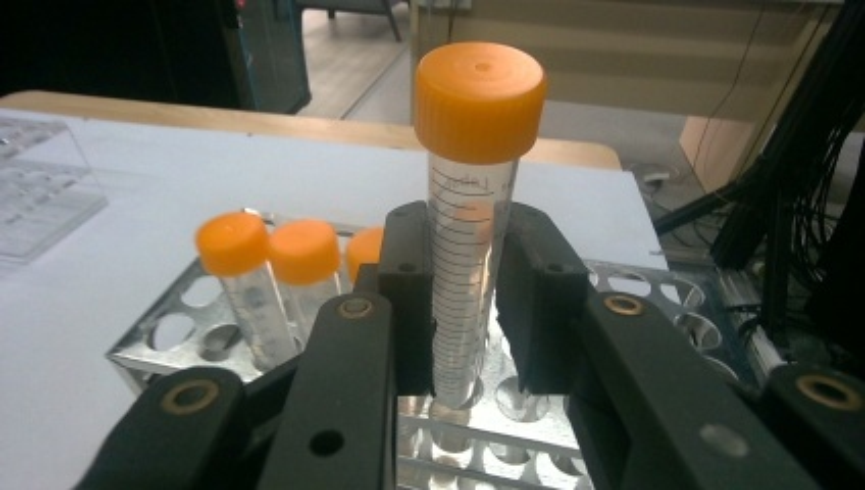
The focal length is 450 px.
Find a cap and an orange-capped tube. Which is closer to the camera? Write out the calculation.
Cap: at (233, 235), depth ~ 13.3 cm
Orange-capped tube: at (478, 78), depth ~ 6.7 cm
Depths: 6.7 < 13.3
Closer: orange-capped tube
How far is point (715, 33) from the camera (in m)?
1.280
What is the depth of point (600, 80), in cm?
143.8
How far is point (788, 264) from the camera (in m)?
1.165
